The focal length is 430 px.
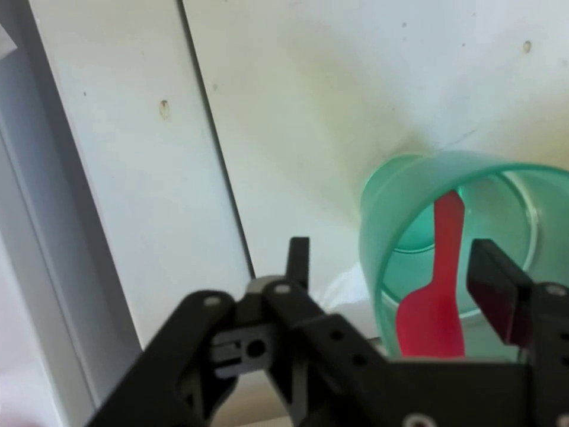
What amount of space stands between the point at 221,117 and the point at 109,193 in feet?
0.286

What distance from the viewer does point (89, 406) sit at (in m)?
0.349

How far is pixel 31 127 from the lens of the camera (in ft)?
1.050

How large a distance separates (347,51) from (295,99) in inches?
1.64

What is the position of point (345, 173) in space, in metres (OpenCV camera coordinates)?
(0.039, -0.025, 0.272)

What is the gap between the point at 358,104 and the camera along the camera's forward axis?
0.263 metres

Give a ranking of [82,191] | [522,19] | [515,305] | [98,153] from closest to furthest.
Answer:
[515,305] → [522,19] → [98,153] → [82,191]

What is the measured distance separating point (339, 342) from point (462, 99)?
214mm

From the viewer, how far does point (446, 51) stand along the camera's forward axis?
25.2 cm

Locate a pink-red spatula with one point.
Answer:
(432, 320)

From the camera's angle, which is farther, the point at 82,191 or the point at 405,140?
the point at 82,191

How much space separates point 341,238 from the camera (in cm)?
28.1

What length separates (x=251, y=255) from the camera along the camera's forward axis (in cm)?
28.9

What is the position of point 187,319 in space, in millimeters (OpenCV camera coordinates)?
(-24, 26, 108)

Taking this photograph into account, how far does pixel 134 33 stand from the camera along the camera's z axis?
0.265 m

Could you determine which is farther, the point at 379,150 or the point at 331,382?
the point at 379,150

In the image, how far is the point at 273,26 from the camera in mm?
258

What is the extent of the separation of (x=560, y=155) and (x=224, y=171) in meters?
0.210
